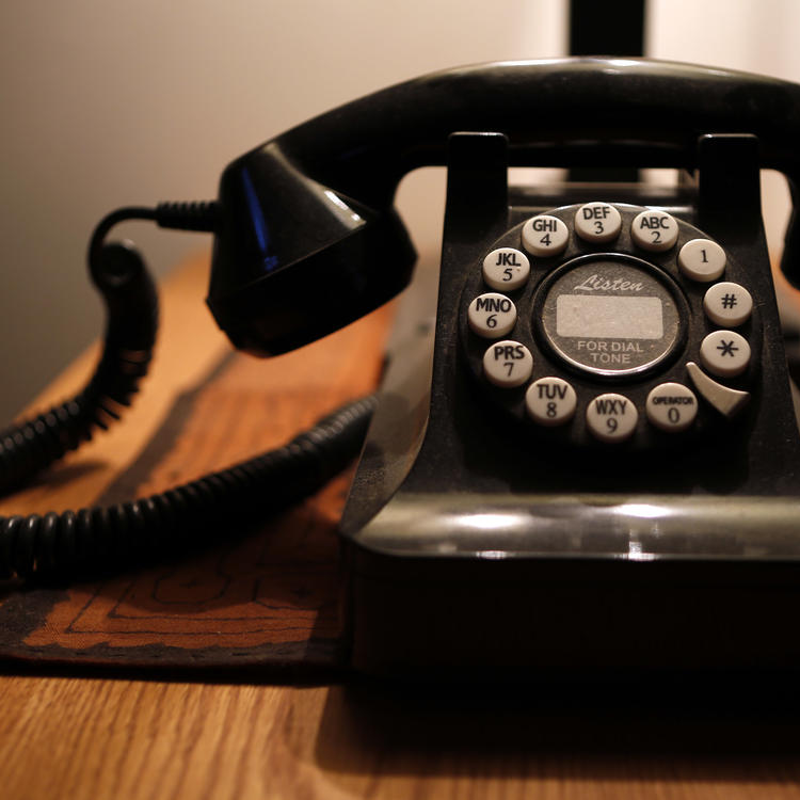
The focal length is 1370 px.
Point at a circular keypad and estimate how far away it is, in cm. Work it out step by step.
Location: (610, 325)
Endpoints: (465, 296), (751, 355)
Span in pixels = sqrt((751 - 465)^2 + (355 - 296)^2) = 292 px
True span: about 8.4 cm
Depth = focal length * true span / span in pixels = 1370 * 8.4 / 292 = 39.4 cm
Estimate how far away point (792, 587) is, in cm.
34.6
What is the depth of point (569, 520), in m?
0.36
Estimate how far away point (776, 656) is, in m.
0.35
